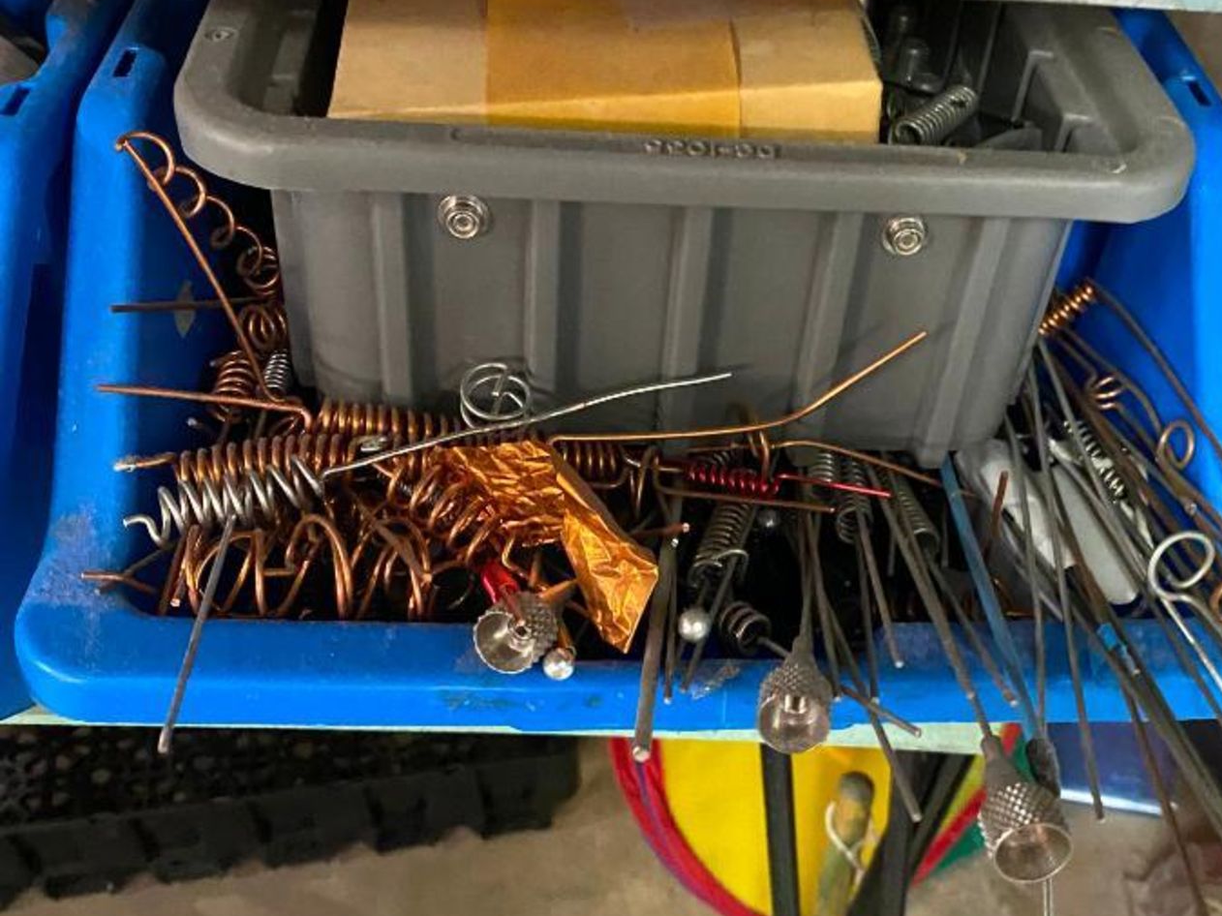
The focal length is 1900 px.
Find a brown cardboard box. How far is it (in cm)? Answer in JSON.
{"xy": [604, 57], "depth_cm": 48.2}
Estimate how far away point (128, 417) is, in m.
0.484
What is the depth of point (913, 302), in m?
0.497
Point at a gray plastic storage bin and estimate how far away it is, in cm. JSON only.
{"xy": [681, 225], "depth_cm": 46.9}
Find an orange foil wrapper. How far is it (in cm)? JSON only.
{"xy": [565, 526], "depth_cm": 47.7}
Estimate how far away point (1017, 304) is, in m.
0.497
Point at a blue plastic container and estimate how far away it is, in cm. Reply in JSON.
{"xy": [438, 661], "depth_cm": 45.5}
